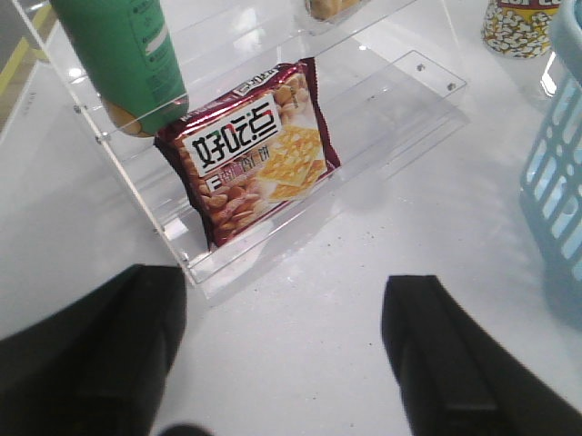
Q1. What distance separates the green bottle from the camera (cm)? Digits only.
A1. 30.5

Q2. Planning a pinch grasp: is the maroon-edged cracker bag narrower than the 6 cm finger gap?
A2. nope

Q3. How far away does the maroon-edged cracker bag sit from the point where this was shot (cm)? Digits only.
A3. 36.1

